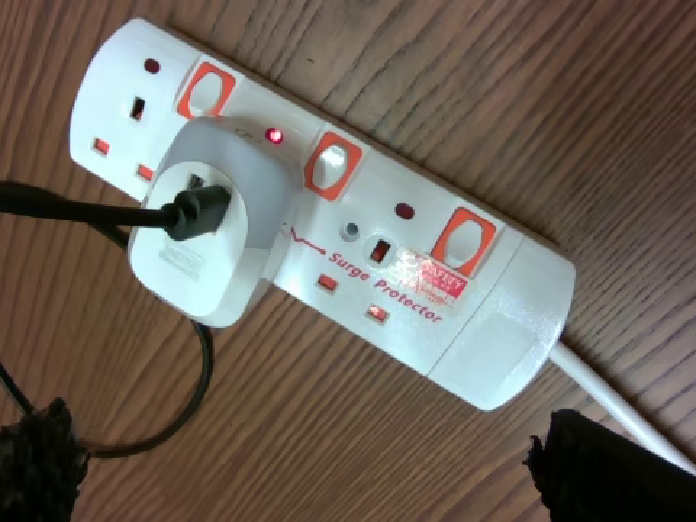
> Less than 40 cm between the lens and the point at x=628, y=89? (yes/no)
yes
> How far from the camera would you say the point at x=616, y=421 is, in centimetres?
19.7 cm, roughly.
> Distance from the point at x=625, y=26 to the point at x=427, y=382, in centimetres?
Roughly 15.2 cm in a straight line.
